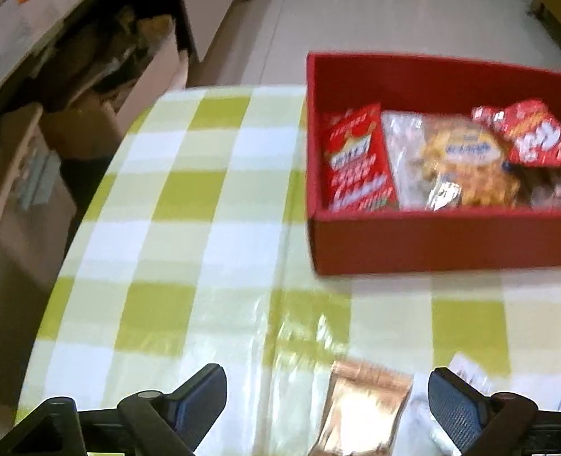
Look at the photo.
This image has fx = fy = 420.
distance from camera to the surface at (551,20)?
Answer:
About 1058 mm from the camera.
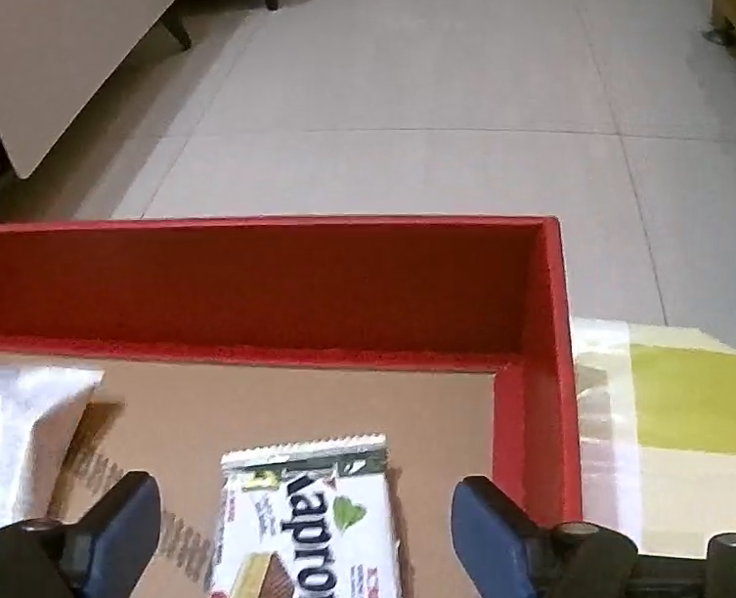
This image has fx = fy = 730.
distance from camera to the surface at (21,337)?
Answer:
About 319 mm from the camera.
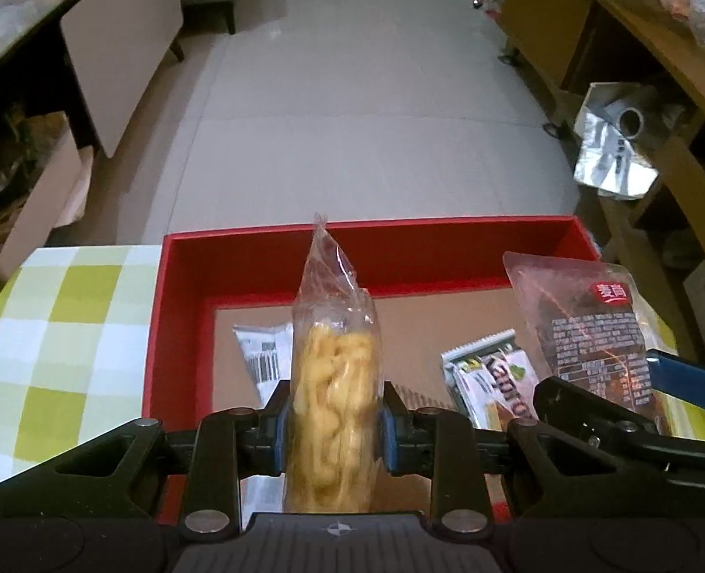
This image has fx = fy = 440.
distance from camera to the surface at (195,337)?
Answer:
About 277 mm from the camera.
